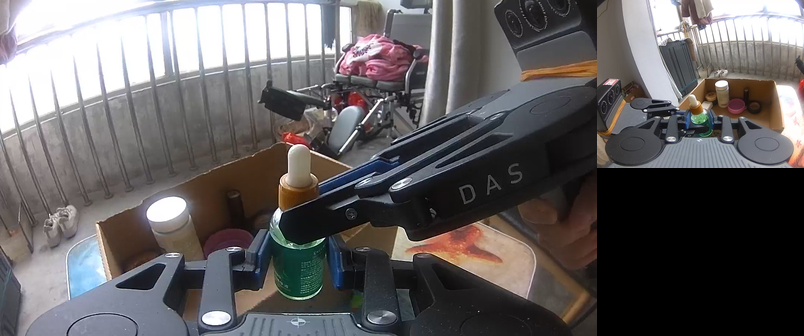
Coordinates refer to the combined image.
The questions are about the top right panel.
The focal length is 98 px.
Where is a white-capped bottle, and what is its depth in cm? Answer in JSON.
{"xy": [721, 94], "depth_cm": 37.3}
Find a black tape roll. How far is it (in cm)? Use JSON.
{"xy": [755, 107], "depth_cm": 34.7}
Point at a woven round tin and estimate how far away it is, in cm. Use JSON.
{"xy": [710, 96], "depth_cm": 43.2}
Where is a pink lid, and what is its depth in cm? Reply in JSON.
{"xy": [736, 106], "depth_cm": 38.6}
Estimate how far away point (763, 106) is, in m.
0.340
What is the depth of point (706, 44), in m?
1.796
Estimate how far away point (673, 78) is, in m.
1.192
